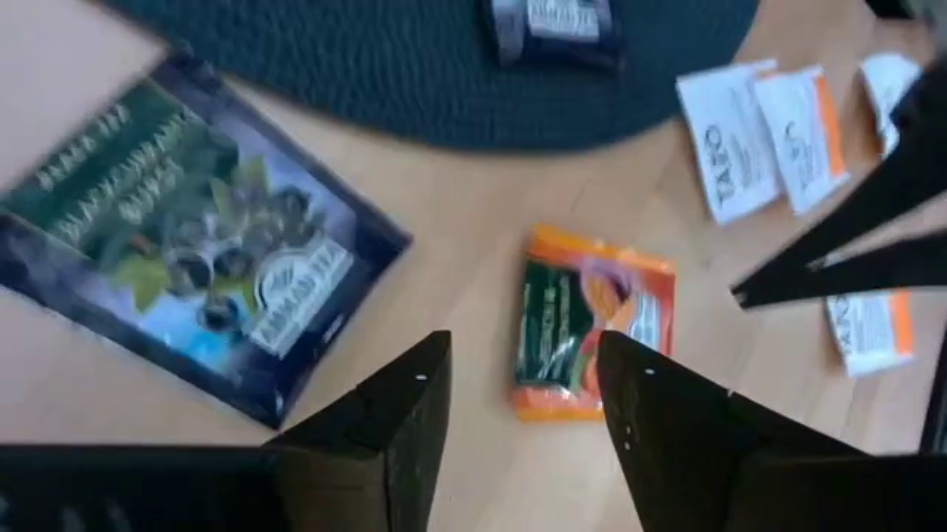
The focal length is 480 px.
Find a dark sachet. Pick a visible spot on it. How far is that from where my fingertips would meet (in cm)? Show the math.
Where the fingertips would meet: pixel (522, 354), depth ≈ 11.0 cm
Dark sachet: pixel (188, 237), depth ≈ 11.7 cm
Forward = object depth - fingertip depth = 11.7 - 11.0 = 0.7 cm
Right of the fingertips ≈ -8.1 cm
Down from the fingertips ≈ -2.7 cm
Distance = sqrt(forward^2 + right^2 + down^2) = sqrt(0.7^2 + (-8.1)^2 + (-2.7)^2) = 8.6 cm
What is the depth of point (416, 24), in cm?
15.1
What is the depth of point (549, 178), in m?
0.174
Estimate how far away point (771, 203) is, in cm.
24.1
